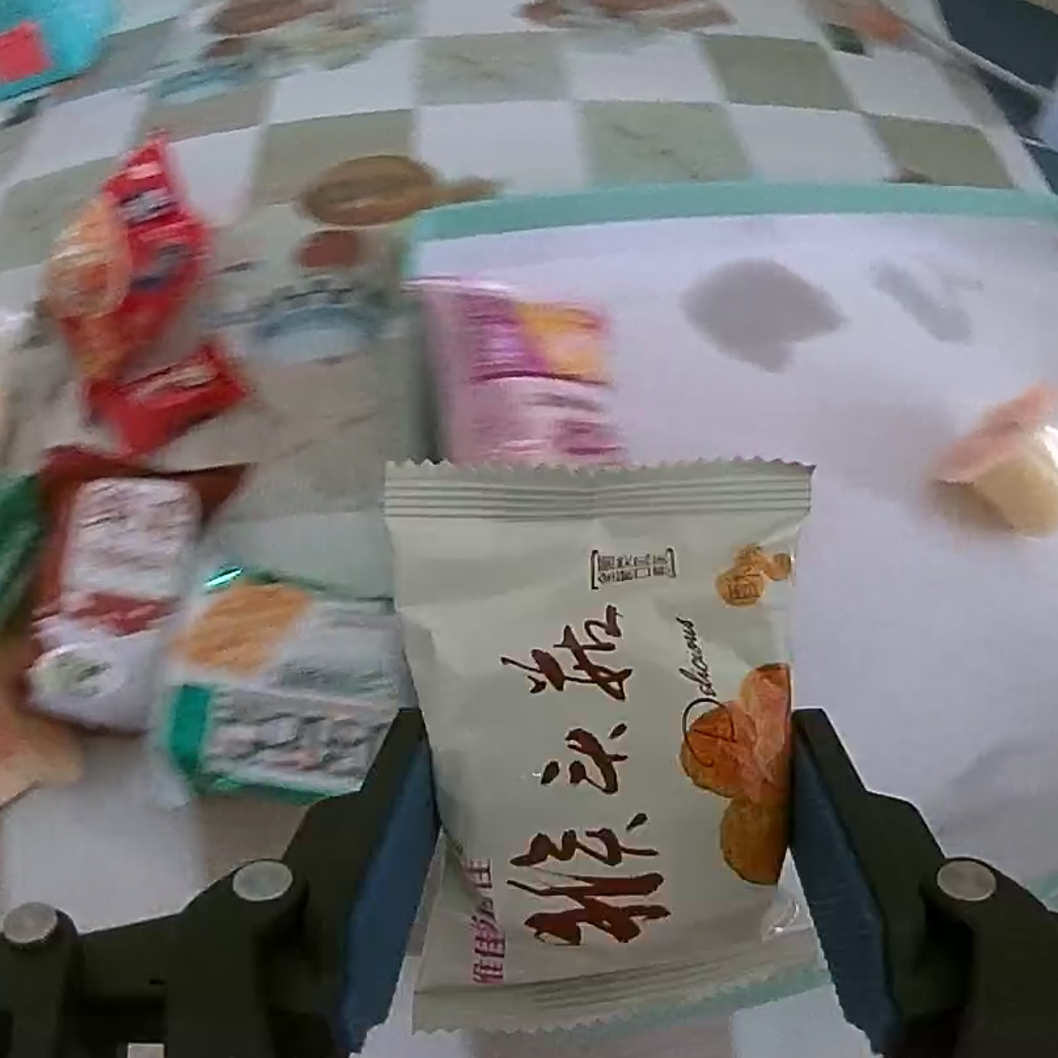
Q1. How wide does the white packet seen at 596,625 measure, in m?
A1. 0.046 meters

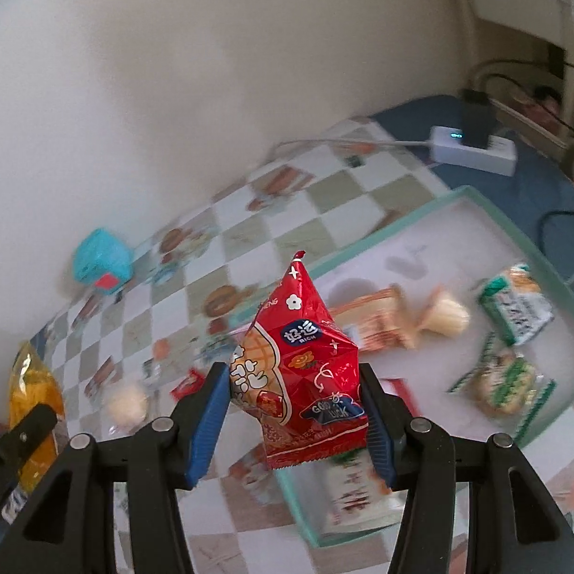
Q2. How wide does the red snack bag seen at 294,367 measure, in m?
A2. 0.052 meters

